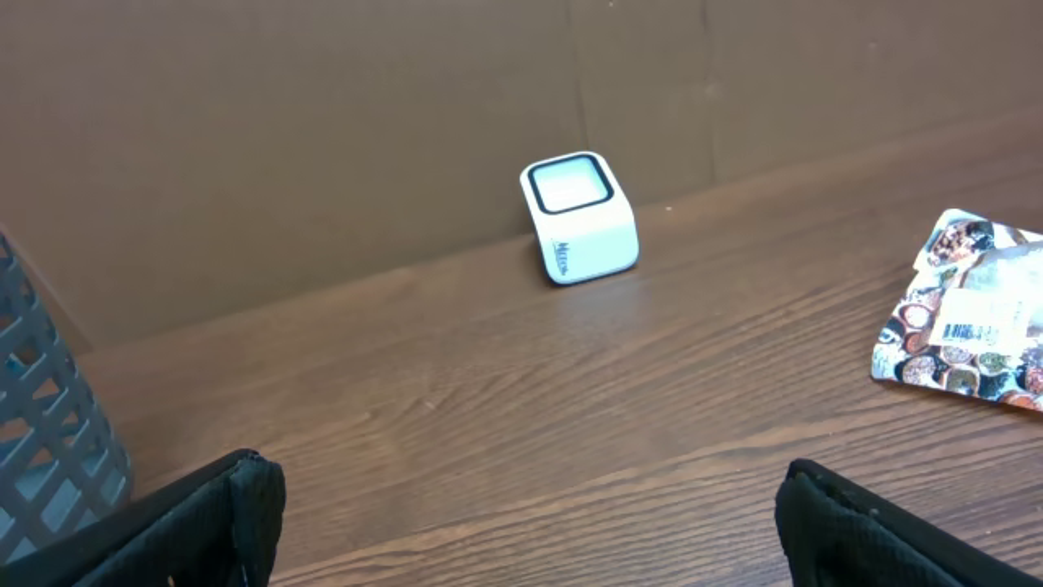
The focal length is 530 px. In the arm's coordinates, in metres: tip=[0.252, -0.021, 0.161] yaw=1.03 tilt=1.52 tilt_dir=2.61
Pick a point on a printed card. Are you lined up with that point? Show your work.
Printed card: at (970, 310)
Where the gripper would land if lowered vertically: below the image
Error right in the image: about 0.243 m
Error up in the image: about 0.197 m
Image right, in the arm's axes = (cos(yaw), sin(yaw)) = (cos(1.03), sin(1.03)) = (0.515, 0.857)
Image up, in the arm's axes = (-sin(yaw), cos(yaw)) = (-0.857, 0.515)
Move = error right * image right + error up * image up = 0.243 * (0.515, 0.857) + 0.197 * (-0.857, 0.515) = (-0.044, 0.310) m
New position = tip + move = (0.252, -0.021) + (-0.044, 0.310) = (0.208, 0.289) m
Distance to move = sqrt((-0.044)^2 + 0.310^2) = 0.313 m
Lined up (within 0.02 m)? 0.313 >= 0.02, so no
